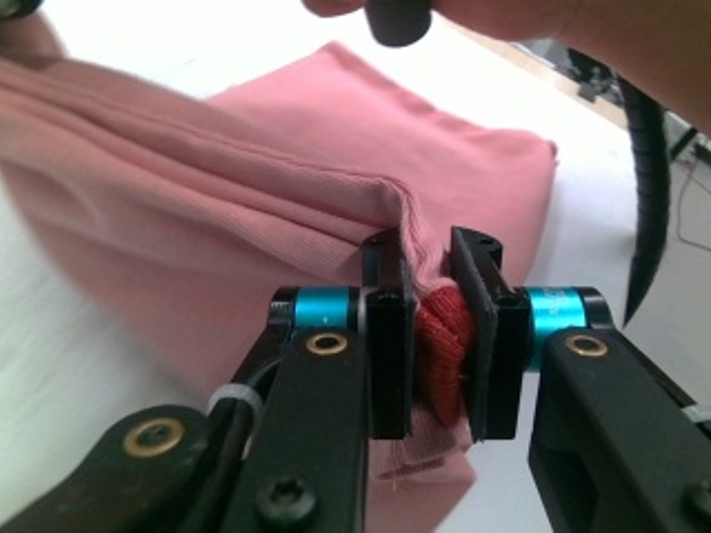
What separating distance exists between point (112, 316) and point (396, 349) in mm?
119

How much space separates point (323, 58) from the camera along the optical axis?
0.330 meters

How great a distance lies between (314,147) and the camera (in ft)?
0.849

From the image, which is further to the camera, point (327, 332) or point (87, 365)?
point (87, 365)

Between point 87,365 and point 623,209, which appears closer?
point 87,365

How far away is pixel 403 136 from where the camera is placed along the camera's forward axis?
29.5cm

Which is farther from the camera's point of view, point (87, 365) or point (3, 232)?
point (3, 232)

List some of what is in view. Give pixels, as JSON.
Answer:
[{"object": "cloth", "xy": [247, 223]}]

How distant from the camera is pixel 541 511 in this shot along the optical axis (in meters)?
0.162

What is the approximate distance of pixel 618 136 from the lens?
1.386ft

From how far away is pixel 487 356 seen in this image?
0.264 ft

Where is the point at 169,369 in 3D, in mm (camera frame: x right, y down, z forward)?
(-58, 32, 154)

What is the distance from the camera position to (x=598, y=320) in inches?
3.16

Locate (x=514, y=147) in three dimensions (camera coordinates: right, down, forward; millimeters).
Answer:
(107, -80, 318)

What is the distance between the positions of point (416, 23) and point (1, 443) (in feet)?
0.587

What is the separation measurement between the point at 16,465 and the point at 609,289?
0.876ft

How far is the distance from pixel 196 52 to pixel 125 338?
204 millimetres

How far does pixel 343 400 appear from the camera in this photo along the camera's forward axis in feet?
0.198
